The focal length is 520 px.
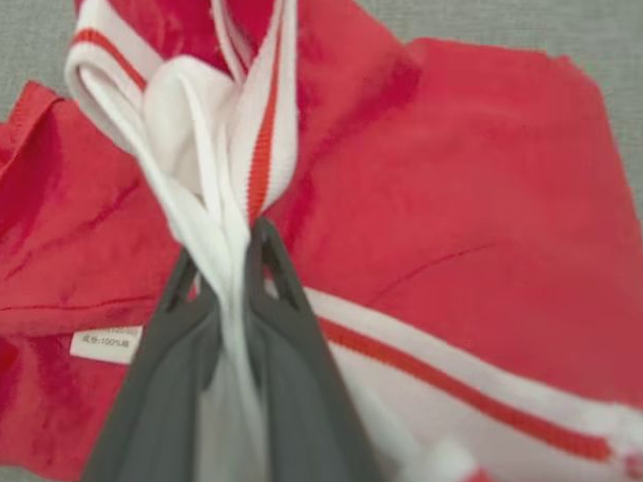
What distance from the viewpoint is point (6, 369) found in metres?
0.175

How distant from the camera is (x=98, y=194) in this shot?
173 millimetres

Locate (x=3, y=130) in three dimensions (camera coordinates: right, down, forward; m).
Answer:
(-0.125, -0.043, 0.182)

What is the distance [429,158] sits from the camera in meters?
0.178

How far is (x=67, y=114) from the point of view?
0.585ft

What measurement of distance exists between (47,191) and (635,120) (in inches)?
8.98

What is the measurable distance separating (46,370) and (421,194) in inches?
5.67

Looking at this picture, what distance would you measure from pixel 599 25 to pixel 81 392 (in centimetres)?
25.3

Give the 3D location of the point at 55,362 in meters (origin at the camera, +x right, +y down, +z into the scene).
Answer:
(-0.095, 0.045, 0.176)

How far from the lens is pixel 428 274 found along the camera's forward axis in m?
0.167

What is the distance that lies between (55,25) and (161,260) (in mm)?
138

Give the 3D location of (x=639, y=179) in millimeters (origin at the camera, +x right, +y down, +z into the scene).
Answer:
(116, -24, 217)

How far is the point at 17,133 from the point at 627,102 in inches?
9.50

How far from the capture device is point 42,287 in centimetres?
17.1

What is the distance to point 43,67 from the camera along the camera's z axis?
0.213m

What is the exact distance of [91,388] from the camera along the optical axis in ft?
0.580

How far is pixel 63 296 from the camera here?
170mm
